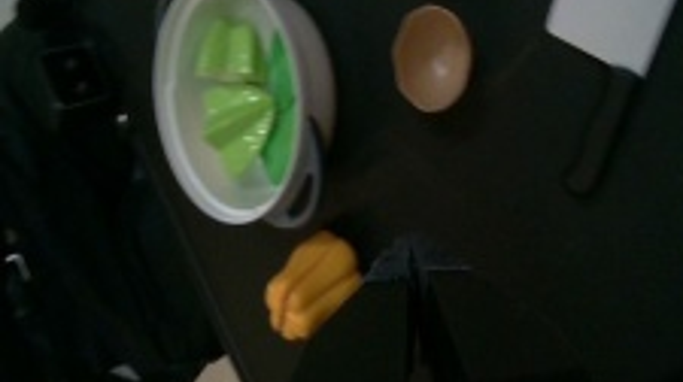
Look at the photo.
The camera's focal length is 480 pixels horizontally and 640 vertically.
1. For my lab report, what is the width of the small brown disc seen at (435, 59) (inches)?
1.8 in
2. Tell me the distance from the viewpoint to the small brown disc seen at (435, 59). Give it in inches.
11.0 in
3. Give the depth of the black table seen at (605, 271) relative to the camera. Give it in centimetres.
27.0 cm
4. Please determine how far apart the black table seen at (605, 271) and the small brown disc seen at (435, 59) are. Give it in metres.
0.134 m
